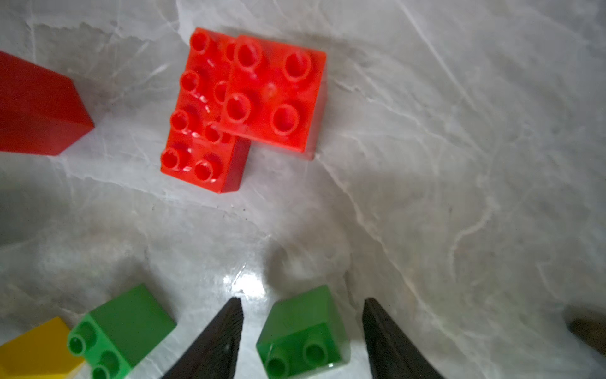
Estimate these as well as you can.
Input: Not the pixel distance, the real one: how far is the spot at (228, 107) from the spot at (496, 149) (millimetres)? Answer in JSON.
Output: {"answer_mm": 119}
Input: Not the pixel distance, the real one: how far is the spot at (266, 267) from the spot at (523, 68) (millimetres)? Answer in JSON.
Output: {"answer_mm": 152}
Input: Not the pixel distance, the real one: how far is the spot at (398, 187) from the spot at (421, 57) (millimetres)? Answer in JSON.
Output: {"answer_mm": 59}
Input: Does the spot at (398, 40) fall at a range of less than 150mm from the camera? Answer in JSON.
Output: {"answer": true}
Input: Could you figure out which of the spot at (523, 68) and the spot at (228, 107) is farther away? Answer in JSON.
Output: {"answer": "spot at (523, 68)"}
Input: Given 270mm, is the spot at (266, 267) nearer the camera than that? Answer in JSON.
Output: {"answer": true}
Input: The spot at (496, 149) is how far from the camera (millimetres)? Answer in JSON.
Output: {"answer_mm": 100}
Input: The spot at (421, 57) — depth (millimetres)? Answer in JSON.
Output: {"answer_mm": 102}
